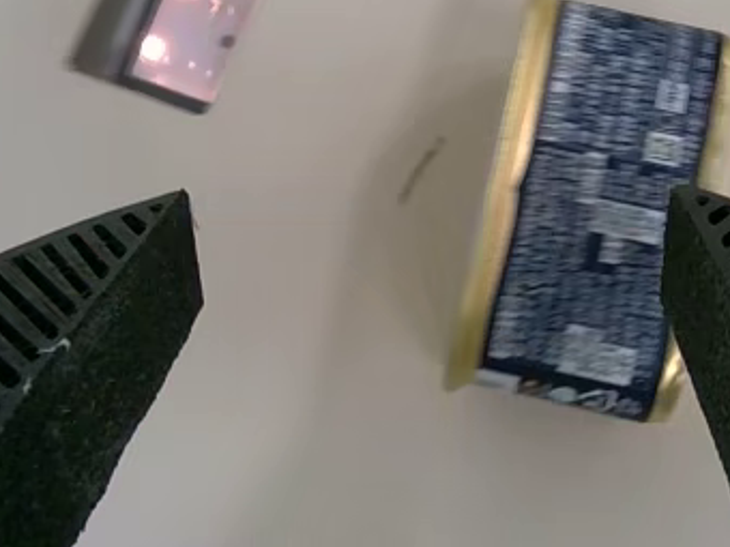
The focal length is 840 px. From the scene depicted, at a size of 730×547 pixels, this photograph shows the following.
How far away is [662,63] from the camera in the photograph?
0.670 ft

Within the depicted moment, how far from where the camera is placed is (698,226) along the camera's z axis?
115 millimetres

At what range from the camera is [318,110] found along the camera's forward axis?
0.263 meters

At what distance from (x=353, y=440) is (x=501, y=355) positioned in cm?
5.9

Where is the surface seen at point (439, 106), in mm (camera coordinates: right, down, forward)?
(23, -51, 254)

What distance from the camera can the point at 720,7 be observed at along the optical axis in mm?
236

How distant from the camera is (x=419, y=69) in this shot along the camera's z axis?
0.257m

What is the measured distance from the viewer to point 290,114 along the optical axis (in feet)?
0.869

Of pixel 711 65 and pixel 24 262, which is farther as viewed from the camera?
pixel 711 65

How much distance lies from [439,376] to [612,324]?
59 mm

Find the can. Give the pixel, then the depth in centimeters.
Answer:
(589,217), 20.7 centimeters

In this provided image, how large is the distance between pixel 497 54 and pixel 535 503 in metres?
0.133

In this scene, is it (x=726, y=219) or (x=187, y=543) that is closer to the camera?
(x=726, y=219)

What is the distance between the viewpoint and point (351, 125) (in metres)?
0.260

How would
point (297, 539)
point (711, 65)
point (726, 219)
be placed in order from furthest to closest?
point (297, 539)
point (711, 65)
point (726, 219)

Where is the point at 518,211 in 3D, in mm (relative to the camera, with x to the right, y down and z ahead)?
(39, -16, 211)

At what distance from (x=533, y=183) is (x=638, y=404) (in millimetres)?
62

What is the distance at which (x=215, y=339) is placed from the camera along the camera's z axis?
26.2cm
